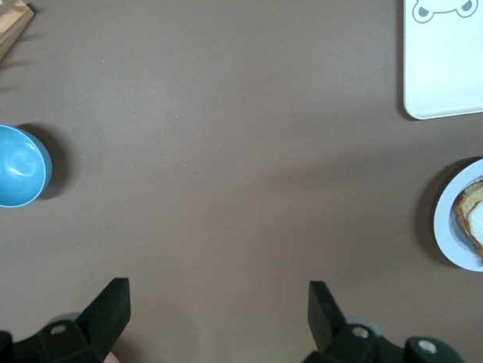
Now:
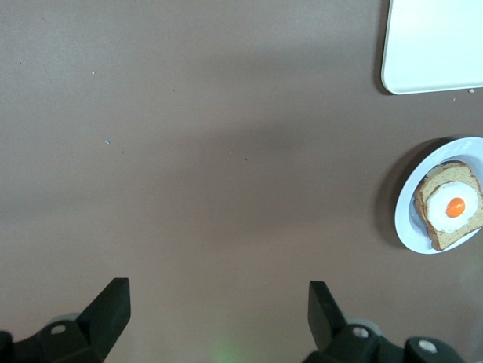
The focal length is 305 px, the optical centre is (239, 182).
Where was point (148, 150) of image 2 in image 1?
[214, 171]
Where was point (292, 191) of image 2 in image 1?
[332, 205]
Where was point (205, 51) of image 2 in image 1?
[256, 96]
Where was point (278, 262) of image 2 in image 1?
[324, 272]
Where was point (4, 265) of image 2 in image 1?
[109, 259]
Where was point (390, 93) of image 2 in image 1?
[416, 119]
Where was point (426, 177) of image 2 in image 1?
[463, 193]
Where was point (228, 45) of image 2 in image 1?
[273, 90]
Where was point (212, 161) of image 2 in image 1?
[263, 179]
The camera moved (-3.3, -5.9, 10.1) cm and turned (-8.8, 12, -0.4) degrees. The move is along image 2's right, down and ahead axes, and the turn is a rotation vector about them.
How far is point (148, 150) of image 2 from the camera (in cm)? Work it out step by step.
In image 1: (214, 171)
Lens distortion: small
Corrected for the turn = (214, 171) rotated by (8.8, -12, 0.4) degrees = (147, 121)
Parallax in y = 121 - 150 = -29 px
Pixels from centre = 121 - 182 = -61 px
Depth = (focal length * move down - pixels from centre * move ahead) / parallax = (305 * (-5.9) - (-61) * 10.1) / (-29) = (-1799.5 - (-616.1)) / (-29) = -1183.4 / (-29) = 40.8 cm
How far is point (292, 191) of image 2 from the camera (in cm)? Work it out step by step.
In image 1: (332, 205)
Lens distortion: small
Corrected for the turn = (332, 205) rotated by (8.8, -12, 0.4) degrees = (265, 158)
Parallax in y = 158 - 191 = -33 px
Pixels from centre = 158 - 182 = -24 px
Depth = (focal length * move down - pixels from centre * move ahead) / parallax = (305 * (-5.9) - (-24) * 10.1) / (-33) = (-1799.5 - (-242.4)) / (-33) = -1557.1 / (-33) = 47.2 cm
